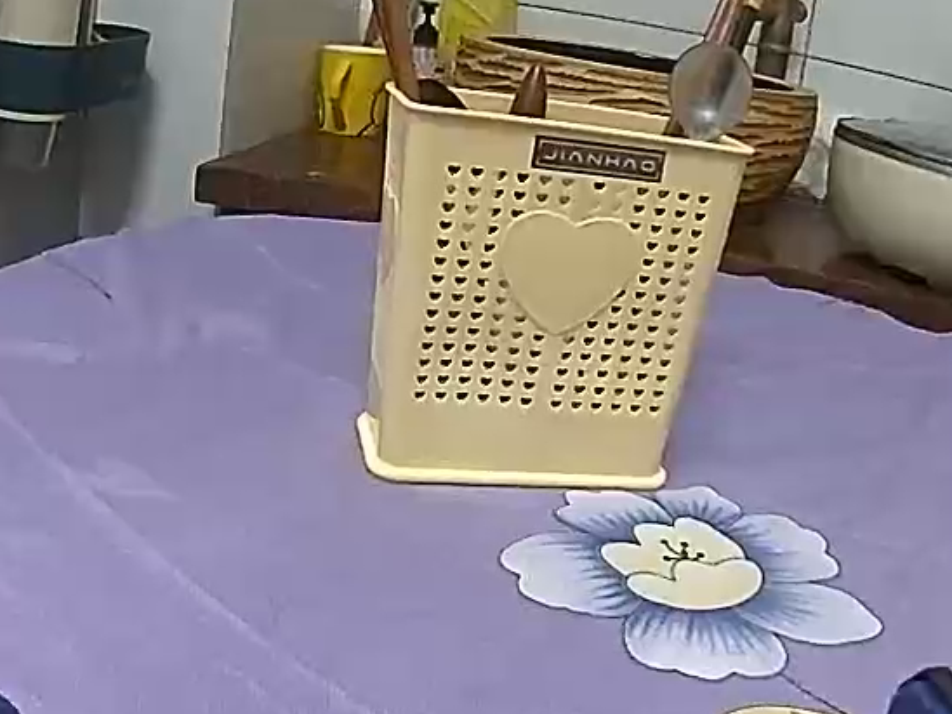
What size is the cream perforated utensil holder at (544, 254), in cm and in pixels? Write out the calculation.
Actual size ≈ 13.3 cm
Opposite edges: (378, 280), (702, 309)
Apparent size = sqrt((702 - 378)^2 + (309 - 280)^2) = 325 px
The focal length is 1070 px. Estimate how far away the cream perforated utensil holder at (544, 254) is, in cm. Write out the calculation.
Depth = focal length * actual size / apparent size = 1070 * 13.3 / 325 = 43.8 cm
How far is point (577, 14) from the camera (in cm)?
132.1
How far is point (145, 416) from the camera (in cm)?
45.4
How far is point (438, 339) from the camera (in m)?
0.419
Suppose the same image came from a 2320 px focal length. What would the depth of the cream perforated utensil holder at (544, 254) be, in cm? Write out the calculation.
Depth = focal length * actual size / apparent size = 2320 * 13.3 / 325 = 94.9 cm
